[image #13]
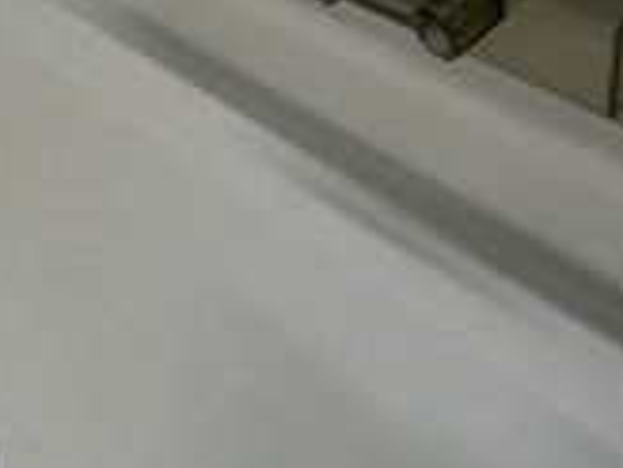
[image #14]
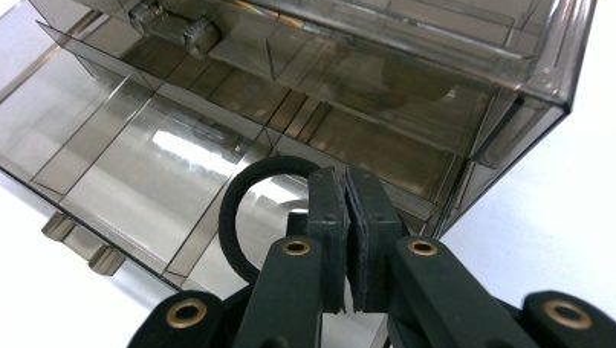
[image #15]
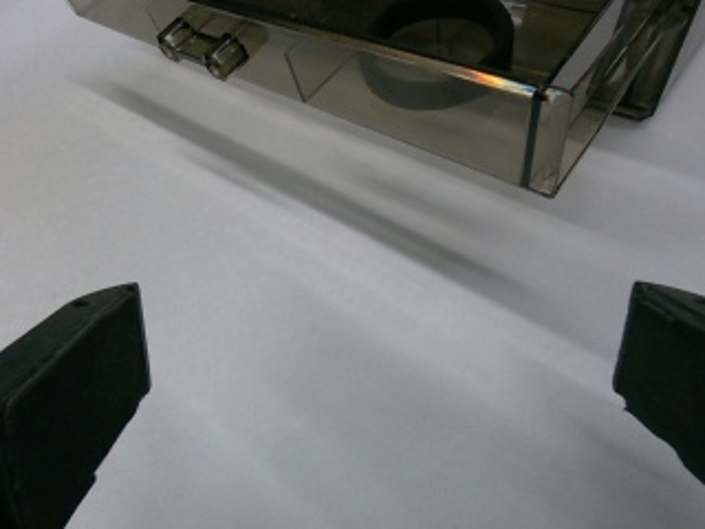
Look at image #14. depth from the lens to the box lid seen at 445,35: 8.1 cm
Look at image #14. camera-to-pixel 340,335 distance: 14.6 cm
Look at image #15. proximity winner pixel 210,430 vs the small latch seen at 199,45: pixel 210,430
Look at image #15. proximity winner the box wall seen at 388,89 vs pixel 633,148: the box wall seen at 388,89
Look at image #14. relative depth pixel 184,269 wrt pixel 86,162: -3.3 cm
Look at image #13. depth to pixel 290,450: 13.5 cm
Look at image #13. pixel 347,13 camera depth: 20.4 cm
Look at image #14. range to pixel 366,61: 9.2 cm
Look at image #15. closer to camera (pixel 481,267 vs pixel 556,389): pixel 556,389
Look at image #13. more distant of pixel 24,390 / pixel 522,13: pixel 24,390
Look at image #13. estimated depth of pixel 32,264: 17.1 cm
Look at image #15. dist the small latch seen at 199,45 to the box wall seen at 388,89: 7.1 cm
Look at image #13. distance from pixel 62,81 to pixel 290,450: 11.8 cm
